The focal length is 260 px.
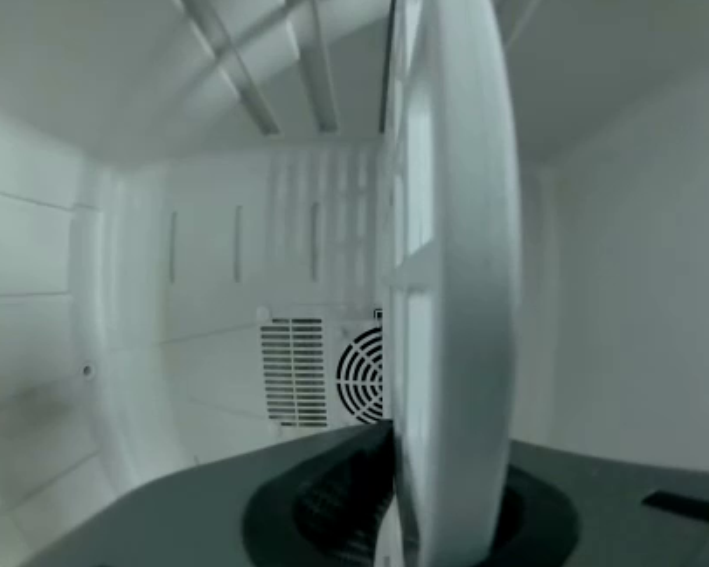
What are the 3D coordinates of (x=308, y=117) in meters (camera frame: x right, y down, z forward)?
(-0.032, -0.105, 0.154)

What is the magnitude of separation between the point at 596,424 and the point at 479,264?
190 mm

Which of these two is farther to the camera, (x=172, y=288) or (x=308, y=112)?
(x=172, y=288)

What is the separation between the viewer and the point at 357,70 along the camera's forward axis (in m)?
0.114

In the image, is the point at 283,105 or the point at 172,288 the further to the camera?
the point at 172,288

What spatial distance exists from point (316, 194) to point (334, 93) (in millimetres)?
72

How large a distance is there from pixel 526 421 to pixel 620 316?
0.124 metres

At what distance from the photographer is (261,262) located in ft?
0.636

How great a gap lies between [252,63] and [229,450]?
271mm

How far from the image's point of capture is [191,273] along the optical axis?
7.85 inches

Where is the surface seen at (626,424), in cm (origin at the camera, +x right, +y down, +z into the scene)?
(15.9, 8.6, 9.5)

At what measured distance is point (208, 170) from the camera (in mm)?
197

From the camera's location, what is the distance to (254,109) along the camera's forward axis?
0.471ft

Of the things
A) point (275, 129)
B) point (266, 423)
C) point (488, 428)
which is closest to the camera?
point (488, 428)

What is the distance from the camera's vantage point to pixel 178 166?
197mm

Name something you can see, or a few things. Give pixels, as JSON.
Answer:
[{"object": "white grid shelf", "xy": [449, 280]}]

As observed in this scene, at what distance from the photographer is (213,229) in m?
0.197

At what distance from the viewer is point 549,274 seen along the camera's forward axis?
17.4cm
